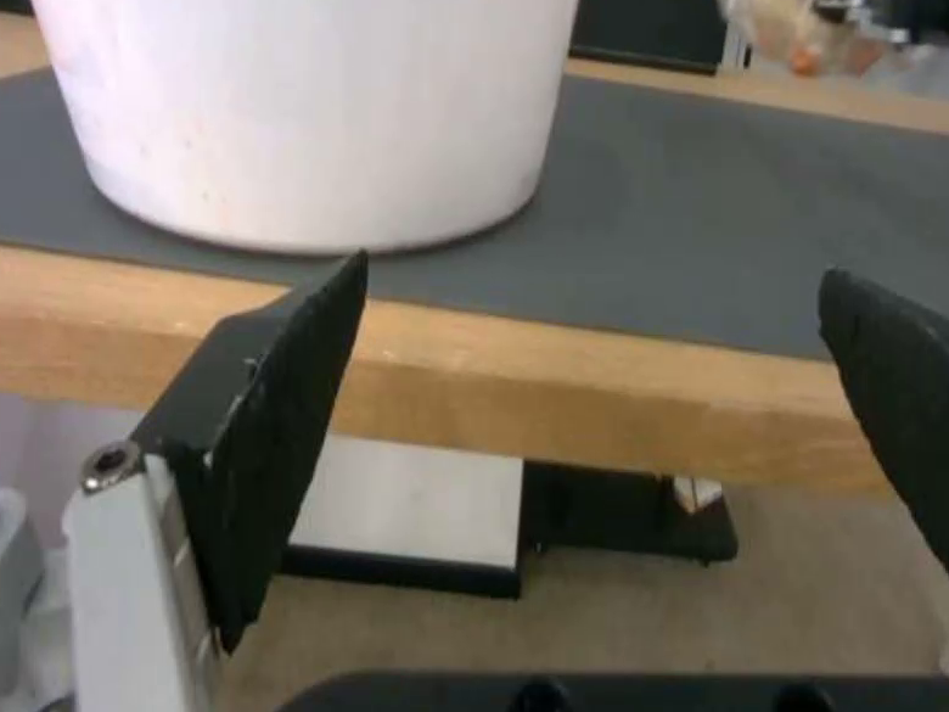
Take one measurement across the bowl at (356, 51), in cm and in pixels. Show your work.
Actual span ≈ 18.9 cm
Opposite edges: (48, 51), (567, 51)
Span in pixels = 567 - 48 = 519 px
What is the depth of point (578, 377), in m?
0.190
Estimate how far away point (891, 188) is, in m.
0.388
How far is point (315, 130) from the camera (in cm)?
19.2
